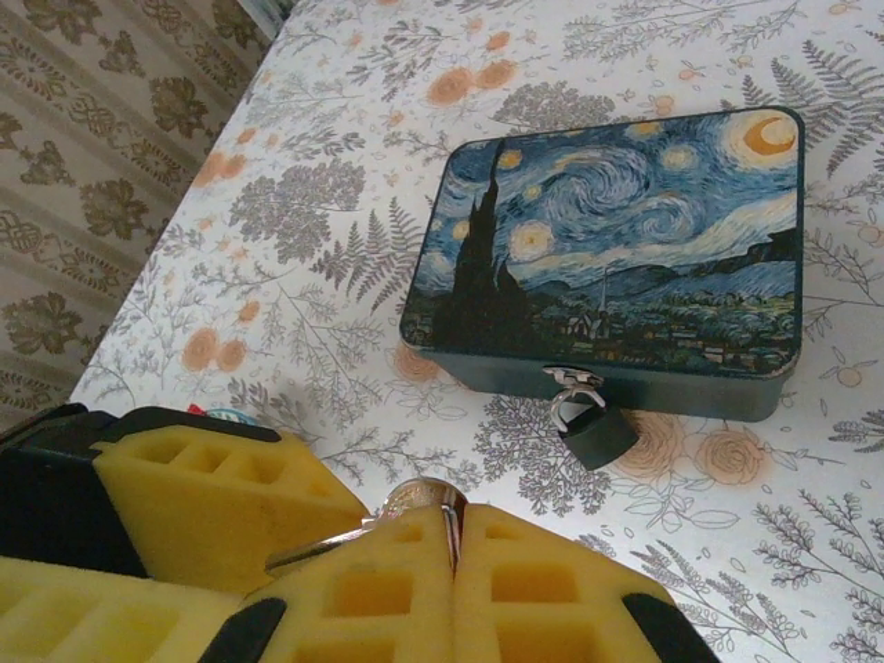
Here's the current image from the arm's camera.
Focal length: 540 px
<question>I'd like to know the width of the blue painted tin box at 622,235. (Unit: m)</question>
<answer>0.176 m.</answer>
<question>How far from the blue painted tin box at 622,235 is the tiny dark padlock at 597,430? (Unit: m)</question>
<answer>0.094 m.</answer>
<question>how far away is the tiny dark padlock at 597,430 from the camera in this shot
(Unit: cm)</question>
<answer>26.2 cm.</answer>
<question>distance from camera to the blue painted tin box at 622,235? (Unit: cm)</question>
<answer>24.4 cm.</answer>
